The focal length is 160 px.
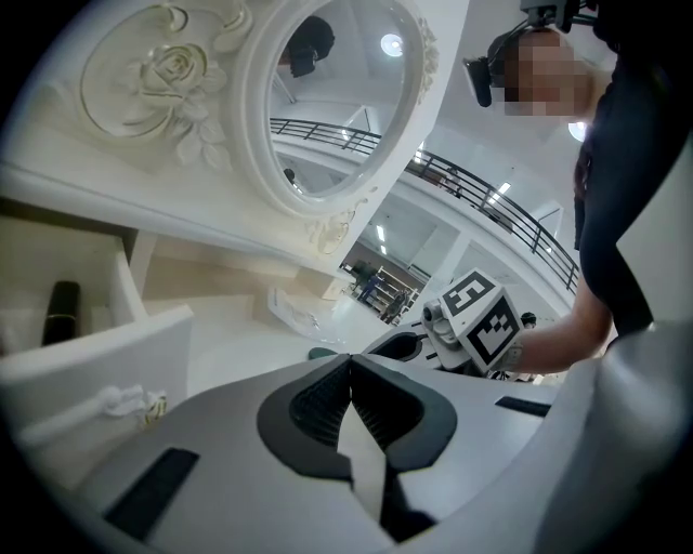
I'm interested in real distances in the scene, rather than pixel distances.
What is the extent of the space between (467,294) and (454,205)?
9.635 ft

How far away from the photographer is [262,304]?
0.764 feet

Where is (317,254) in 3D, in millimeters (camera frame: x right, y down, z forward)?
(-97, -67, 514)

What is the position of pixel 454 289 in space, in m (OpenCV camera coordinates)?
(0.127, 0.016, 0.176)

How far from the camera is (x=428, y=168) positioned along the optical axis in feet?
8.823

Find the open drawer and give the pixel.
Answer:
(97, 356)

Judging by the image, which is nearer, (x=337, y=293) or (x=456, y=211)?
(x=337, y=293)

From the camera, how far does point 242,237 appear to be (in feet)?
0.437

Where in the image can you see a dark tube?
(61, 313)

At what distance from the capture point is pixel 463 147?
8.921 feet

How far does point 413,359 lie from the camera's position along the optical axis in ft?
0.533

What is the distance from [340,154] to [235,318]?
389.2 centimetres

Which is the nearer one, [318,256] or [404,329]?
[404,329]

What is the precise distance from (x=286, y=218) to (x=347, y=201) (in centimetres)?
21.9

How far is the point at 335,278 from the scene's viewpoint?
44.5 centimetres

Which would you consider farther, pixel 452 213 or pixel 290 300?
pixel 452 213

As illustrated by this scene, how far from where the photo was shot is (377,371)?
7.8cm

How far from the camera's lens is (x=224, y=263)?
24.8 centimetres

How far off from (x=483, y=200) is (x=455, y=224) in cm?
90.6
